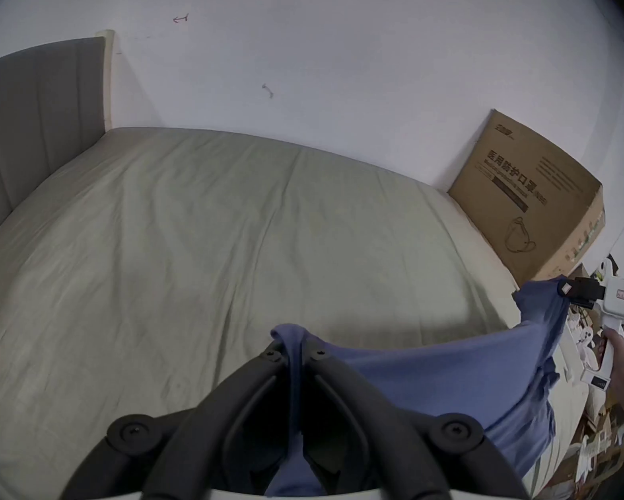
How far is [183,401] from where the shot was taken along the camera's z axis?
0.16 metres

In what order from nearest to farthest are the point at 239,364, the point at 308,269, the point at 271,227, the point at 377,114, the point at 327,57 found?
the point at 239,364, the point at 308,269, the point at 271,227, the point at 327,57, the point at 377,114

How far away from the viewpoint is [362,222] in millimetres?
479

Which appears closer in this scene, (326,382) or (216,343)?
(326,382)

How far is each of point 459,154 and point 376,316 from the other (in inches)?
38.33

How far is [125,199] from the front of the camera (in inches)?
12.29

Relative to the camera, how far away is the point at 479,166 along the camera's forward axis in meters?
0.81

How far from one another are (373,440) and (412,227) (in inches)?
22.41

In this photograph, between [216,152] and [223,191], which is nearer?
[223,191]

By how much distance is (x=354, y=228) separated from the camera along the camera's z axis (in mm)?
450

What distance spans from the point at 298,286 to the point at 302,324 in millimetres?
57

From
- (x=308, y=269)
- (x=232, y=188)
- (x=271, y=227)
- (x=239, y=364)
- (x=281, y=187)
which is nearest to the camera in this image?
(x=239, y=364)

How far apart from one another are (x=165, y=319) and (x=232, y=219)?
0.664 ft

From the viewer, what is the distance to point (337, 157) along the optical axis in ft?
2.48

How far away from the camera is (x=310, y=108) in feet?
2.21

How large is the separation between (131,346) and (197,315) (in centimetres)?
8.5

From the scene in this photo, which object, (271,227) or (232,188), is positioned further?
(232,188)

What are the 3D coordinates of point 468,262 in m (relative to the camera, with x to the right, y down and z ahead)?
(0.433, 0.034, 0.533)

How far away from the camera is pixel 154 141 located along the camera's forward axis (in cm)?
50.6

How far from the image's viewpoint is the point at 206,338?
0.21m

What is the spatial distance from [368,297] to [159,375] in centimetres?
29.0

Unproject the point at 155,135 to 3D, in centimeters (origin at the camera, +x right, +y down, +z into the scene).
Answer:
(-48.3, -36.2, 53.4)

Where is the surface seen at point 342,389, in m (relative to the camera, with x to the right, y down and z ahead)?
(0.011, 0.048, 0.068)
